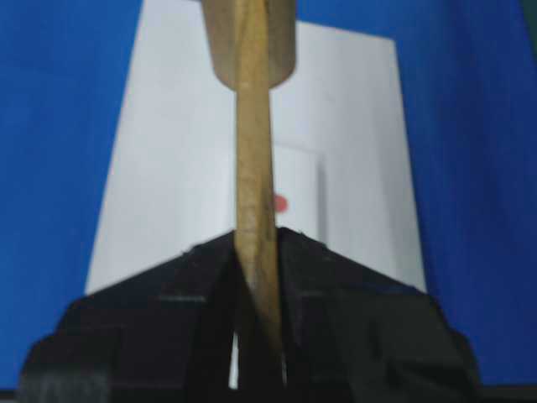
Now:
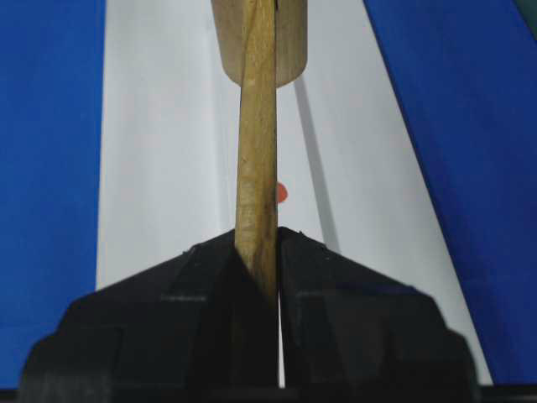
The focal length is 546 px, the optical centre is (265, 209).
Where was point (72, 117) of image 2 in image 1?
[62, 230]
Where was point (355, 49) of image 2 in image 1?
[390, 194]
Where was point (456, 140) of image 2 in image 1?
[481, 333]
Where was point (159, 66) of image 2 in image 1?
[171, 179]
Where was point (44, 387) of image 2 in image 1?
on the gripper
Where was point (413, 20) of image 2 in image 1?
[457, 167]
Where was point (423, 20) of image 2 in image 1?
[468, 169]
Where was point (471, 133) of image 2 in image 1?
[499, 326]
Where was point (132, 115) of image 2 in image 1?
[131, 240]
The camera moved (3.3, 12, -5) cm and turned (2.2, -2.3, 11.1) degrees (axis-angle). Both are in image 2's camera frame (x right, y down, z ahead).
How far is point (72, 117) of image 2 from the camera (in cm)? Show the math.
Same point in image 1: (62, 230)
Lens distortion: small
With the camera's turn undone = (62, 230) rotated by (-2.2, 2.3, -11.1) degrees = (96, 287)
Shift in y = 287 - 117 = 170 px
Pixels from centre = 287 - 209 = 78 px
Depth = (focal length * move down - pixels from centre * move ahead) / shift = (546 * 12 - 78 * (-5)) / 170 = (6552 - (-390)) / 170 = 6942 / 170 = 40.8 cm
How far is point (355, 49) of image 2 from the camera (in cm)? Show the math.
Same point in image 1: (390, 194)
Lens distortion: small
With the camera's turn undone = (390, 194) rotated by (-2.2, 2.3, -11.1) degrees = (410, 189)
Shift in y = 189 - 49 = 140 px
Pixels from centre = 189 - 209 = -20 px
Depth = (focal length * move down - pixels from centre * move ahead) / shift = (546 * 12 - (-20) * (-5)) / 140 = (6552 - 100) / 140 = 6452 / 140 = 46.1 cm
